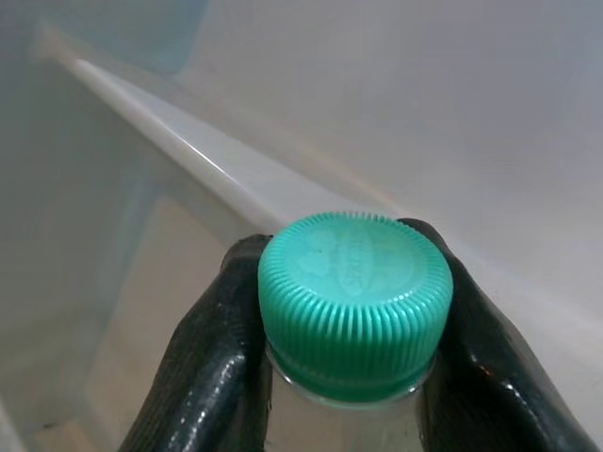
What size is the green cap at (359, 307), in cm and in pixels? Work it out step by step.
Actual span ≈ 3.1 cm
Endpoints: (260, 307), (448, 307)
Span in the image = 448 - 260 = 188 px
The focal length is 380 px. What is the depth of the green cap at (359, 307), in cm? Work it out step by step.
Distance = focal length · actual span / span in the image = 380 · 3.1 / 188 = 6.3 cm
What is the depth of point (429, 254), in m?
0.07
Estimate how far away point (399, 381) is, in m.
0.06
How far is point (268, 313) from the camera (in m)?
0.06
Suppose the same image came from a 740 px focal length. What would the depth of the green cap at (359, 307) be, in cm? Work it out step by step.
Distance = focal length · actual span / span in the image = 740 · 3.1 / 188 = 12.2 cm
